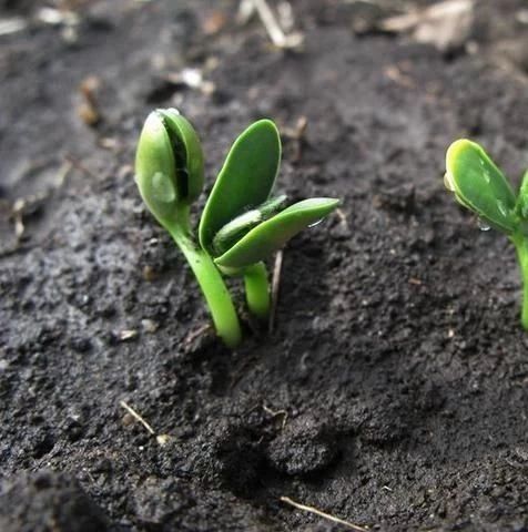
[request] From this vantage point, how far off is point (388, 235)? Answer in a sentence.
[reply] Point (388, 235) sits about 7.5 inches away.
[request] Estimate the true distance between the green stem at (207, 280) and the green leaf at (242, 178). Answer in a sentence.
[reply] My estimate is 0.6 inches.
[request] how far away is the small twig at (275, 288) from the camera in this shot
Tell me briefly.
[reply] 7.2 inches from the camera.
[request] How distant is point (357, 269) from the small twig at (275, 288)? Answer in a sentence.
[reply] I get 0.6 inches.
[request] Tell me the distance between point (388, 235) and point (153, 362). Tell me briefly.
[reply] 1.8 inches or so.
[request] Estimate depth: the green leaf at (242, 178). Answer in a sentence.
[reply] The camera is 6.4 inches from the green leaf at (242, 178).
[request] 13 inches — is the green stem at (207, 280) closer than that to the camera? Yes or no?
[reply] Yes.
